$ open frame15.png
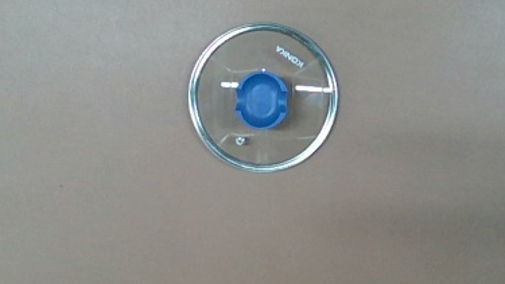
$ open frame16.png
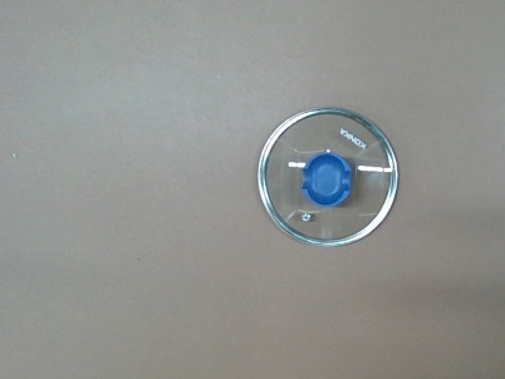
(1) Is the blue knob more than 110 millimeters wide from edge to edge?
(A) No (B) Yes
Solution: (A)
